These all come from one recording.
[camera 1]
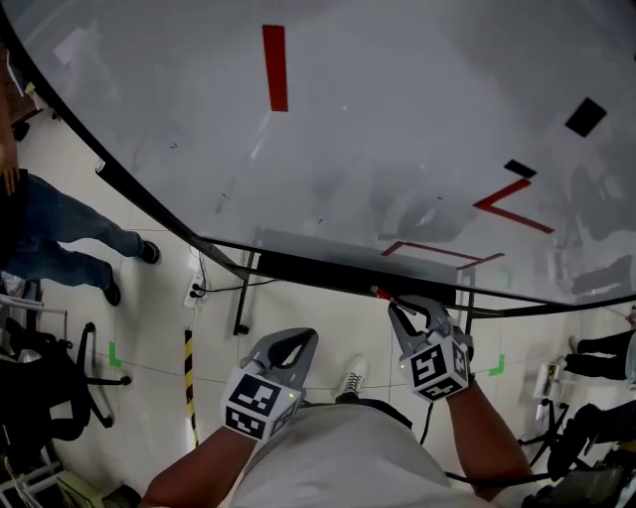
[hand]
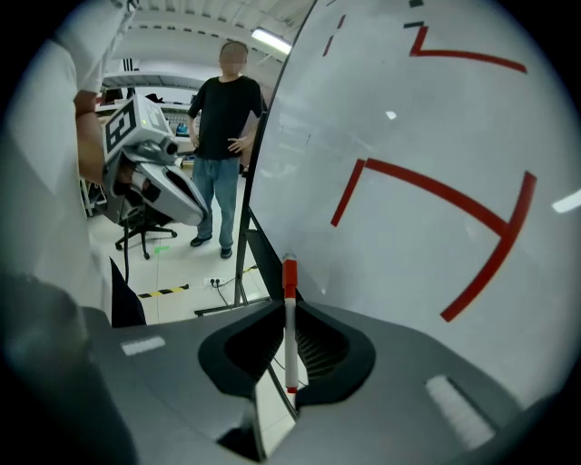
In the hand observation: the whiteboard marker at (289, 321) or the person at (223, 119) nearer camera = The whiteboard marker
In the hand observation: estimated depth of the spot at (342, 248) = 151 mm
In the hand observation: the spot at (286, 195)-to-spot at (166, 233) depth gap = 893 mm
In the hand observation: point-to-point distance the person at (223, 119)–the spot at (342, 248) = 1127 mm
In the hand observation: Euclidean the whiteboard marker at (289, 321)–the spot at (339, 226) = 112 mm
